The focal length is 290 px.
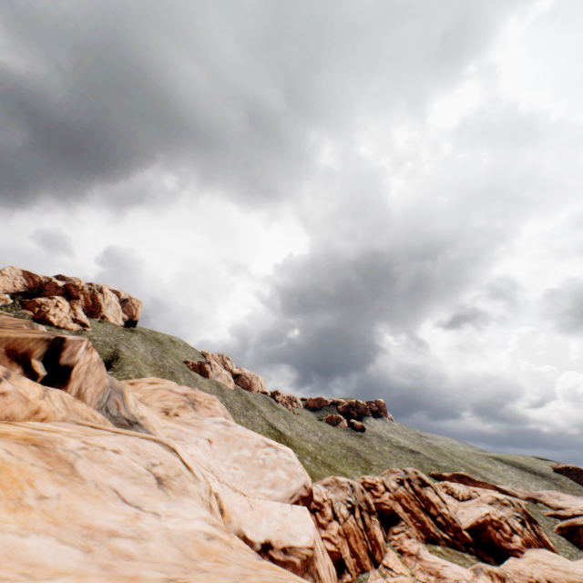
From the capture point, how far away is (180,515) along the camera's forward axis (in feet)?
18.0

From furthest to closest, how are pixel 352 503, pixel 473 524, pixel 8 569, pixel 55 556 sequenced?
pixel 473 524
pixel 352 503
pixel 55 556
pixel 8 569

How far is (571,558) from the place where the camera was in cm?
4400

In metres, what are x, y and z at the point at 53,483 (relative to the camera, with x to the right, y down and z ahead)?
(-3.90, 3.14, 4.78)

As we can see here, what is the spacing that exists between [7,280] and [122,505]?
99.6 m

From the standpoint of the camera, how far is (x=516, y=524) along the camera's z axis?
143 ft

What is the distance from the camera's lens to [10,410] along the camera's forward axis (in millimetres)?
6883

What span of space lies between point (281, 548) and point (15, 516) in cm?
927

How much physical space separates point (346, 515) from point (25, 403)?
38.0 metres

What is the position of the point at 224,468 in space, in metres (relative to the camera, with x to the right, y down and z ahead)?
(-3.83, 10.14, 16.69)

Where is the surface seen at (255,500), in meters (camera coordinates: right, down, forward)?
(-1.41, 8.20, 11.43)

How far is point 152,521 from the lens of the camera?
4.92 meters

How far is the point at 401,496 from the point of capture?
146 ft

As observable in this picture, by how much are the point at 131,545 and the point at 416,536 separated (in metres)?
50.7

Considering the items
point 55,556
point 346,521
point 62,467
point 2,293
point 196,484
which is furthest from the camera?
point 2,293

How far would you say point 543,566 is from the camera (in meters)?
36.7

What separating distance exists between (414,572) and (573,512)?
47391mm

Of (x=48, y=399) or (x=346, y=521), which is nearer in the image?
(x=48, y=399)

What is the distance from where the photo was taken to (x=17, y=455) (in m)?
5.03

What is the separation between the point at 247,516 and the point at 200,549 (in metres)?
7.19

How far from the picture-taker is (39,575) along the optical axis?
2.95 metres

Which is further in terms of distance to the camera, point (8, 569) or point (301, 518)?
point (301, 518)

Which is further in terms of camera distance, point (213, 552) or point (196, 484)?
point (196, 484)
